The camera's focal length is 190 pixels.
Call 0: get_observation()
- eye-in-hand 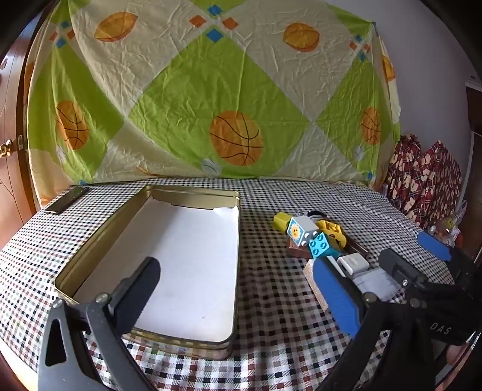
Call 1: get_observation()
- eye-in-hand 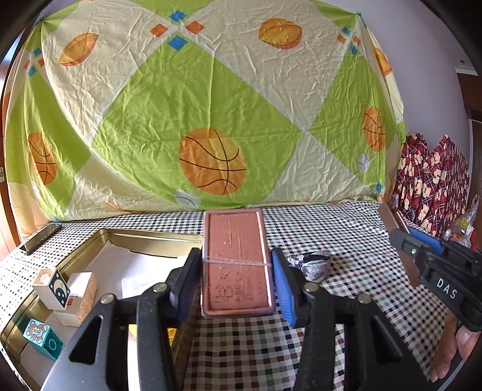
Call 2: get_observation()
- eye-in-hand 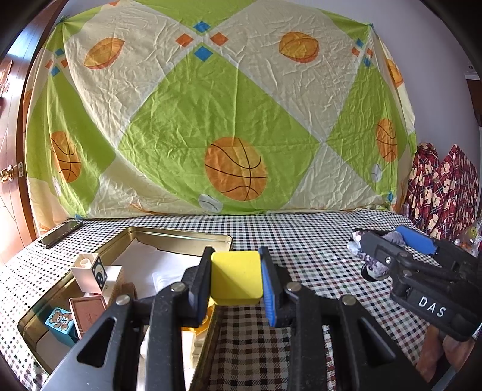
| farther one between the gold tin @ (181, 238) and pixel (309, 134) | Pixel (309, 134). |
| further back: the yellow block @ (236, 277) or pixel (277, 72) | Pixel (277, 72). |
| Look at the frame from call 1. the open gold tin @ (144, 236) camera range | 26.6 cm. |
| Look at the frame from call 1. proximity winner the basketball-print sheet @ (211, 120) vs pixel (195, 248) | Pixel (195, 248). |
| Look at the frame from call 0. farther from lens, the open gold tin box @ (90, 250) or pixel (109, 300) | The open gold tin box @ (90, 250). |
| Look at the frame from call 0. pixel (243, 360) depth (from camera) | 12.8 cm. |
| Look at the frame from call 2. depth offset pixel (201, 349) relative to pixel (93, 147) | -27.3 cm. |
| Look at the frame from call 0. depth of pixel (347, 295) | 6.6 cm. |
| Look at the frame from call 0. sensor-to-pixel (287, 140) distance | 51.5 cm. |
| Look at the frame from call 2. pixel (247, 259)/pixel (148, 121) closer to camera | Pixel (247, 259). |
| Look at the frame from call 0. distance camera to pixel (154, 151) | 47.2 cm. |
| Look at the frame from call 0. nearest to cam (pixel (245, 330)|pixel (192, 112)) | Pixel (245, 330). |
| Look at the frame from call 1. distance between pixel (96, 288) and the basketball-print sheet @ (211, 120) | 38.1 cm. |
